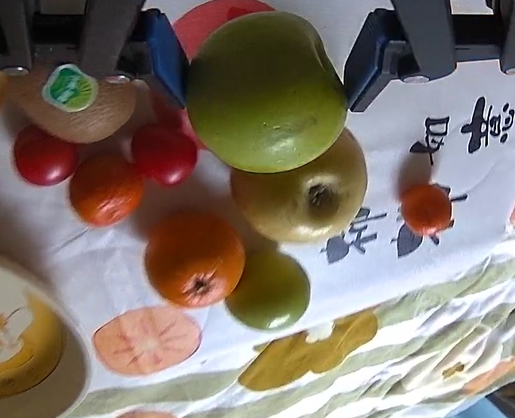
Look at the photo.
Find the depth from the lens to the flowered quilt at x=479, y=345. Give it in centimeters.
97.5
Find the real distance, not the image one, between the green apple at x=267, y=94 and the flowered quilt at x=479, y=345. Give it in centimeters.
105.8
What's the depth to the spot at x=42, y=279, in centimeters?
27.4
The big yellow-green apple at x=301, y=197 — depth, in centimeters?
22.8
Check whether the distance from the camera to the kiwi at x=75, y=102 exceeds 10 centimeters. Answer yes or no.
yes
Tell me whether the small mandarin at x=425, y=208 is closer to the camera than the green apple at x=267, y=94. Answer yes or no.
no
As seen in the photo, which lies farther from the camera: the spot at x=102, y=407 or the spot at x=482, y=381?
spot at x=482, y=381
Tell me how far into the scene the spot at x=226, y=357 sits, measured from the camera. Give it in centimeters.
66.8
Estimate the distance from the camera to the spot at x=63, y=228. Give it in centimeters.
25.9
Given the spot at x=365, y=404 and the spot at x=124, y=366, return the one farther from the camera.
spot at x=365, y=404
